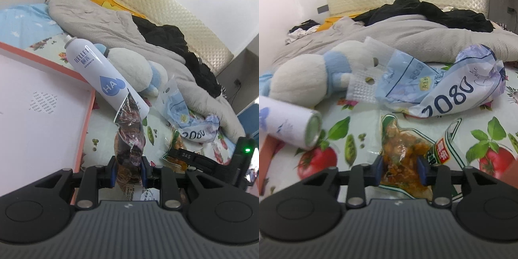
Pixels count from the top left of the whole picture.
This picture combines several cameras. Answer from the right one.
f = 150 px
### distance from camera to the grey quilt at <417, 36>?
330 millimeters or so.

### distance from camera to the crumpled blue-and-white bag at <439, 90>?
195 millimeters or so.

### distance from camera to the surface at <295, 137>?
179 millimeters or so.

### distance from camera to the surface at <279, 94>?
196 millimeters or so.

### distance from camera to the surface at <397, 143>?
142 millimeters or so.

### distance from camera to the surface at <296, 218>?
42 millimeters or so.

